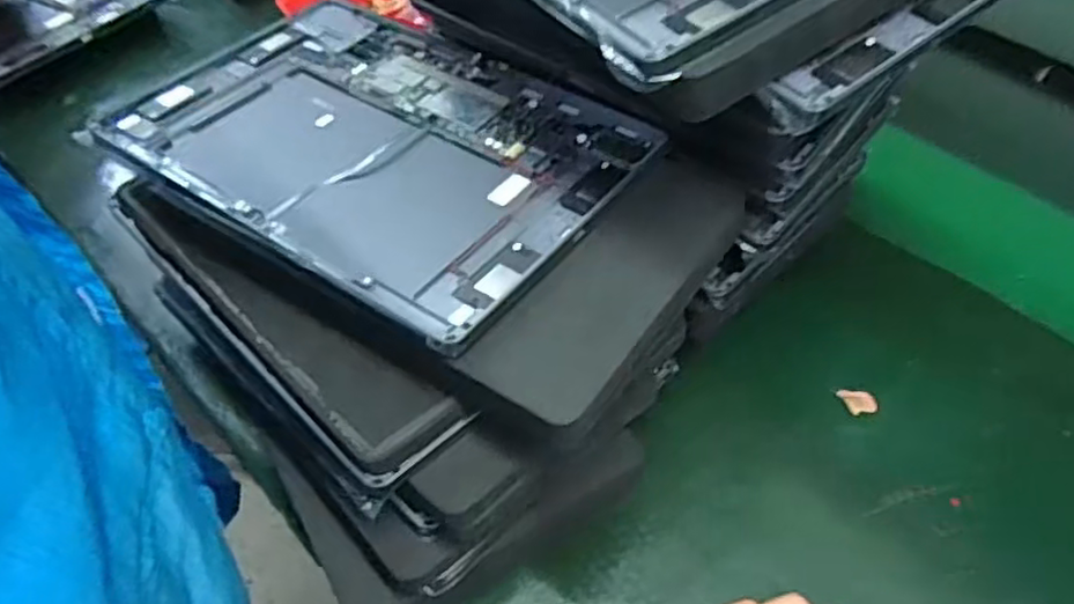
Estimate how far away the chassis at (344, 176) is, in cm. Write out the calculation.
Edge pixels: (92, 127), (664, 146)
Real span ~ 29.4 cm
Span in the image = sqrt((664 - 92)**2 + (146 - 127)**2) = 572 px
Focal length ~ 760 px
Distance from the camera = focal length * real span / span in the image = 760 * 29.4 / 572 = 39.1 cm
